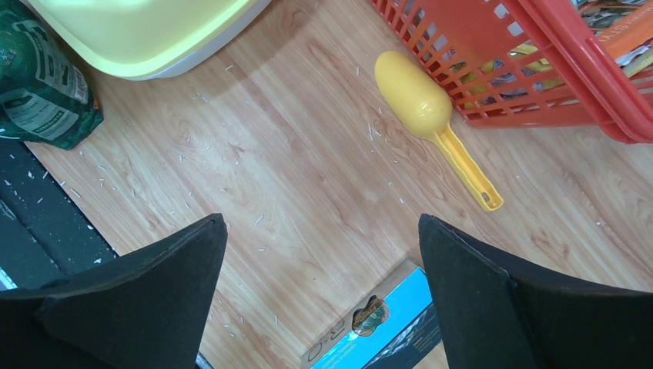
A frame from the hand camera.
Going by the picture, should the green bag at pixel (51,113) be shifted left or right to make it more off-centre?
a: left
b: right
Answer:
a: left
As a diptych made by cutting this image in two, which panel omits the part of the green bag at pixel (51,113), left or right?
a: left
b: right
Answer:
b: right
